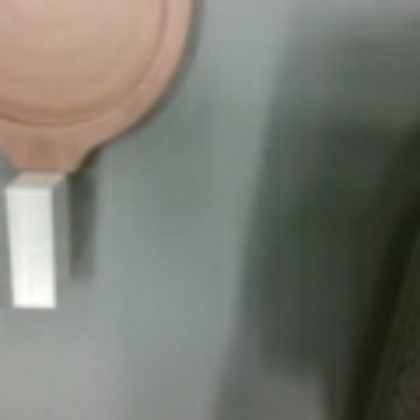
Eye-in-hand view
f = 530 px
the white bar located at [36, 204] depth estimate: 23.9 centimetres
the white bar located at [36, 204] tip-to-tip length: 6.3 centimetres
